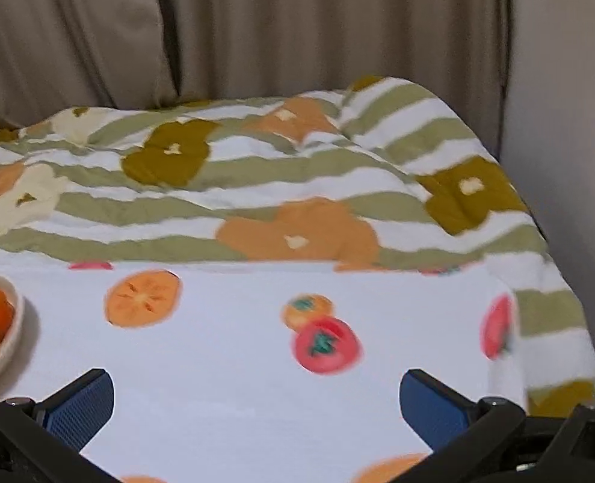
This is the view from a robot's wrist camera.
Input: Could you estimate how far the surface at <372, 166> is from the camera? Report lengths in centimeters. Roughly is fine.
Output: 90 cm
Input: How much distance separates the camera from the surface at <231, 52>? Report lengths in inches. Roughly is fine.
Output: 52 in
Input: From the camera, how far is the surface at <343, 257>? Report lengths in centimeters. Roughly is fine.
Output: 74 cm
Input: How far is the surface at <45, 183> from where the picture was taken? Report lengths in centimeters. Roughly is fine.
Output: 103 cm
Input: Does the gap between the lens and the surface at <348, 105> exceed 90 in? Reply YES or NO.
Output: NO
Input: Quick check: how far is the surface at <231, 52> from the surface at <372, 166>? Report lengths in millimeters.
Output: 705 mm
